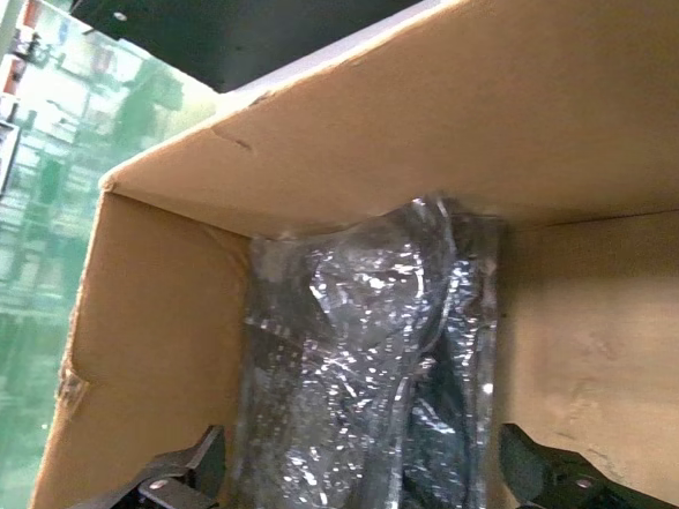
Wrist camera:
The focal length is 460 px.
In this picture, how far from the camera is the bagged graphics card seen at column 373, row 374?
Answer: 232 mm
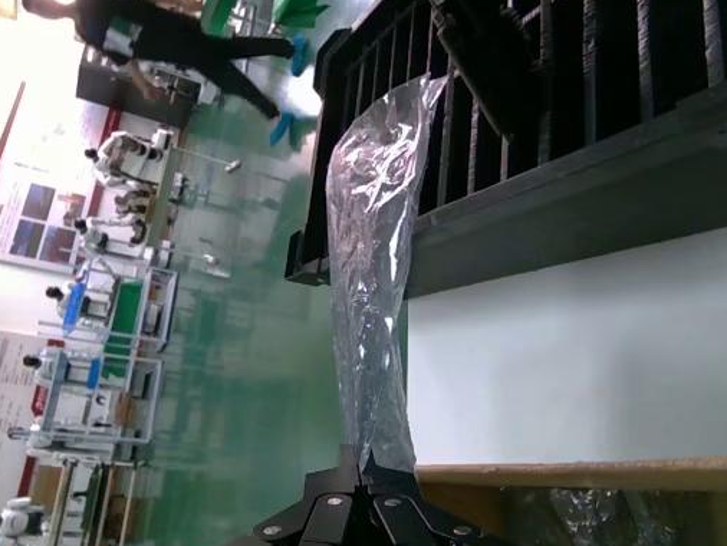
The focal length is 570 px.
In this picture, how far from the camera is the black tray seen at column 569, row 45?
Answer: 405 mm
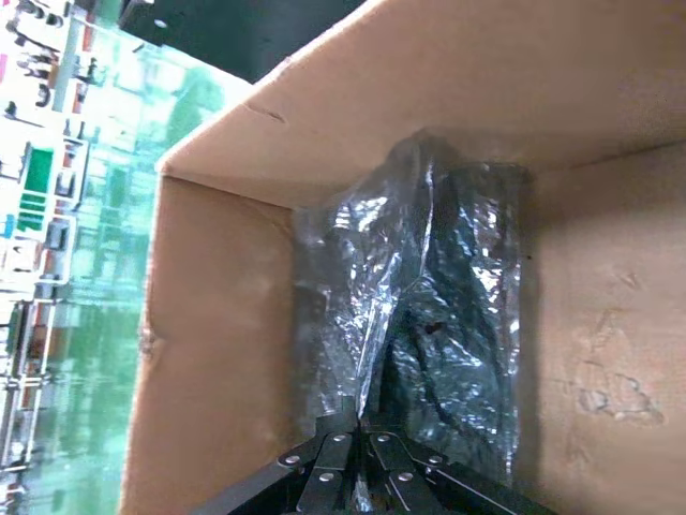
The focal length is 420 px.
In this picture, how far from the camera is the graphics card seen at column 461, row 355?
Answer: 224 mm
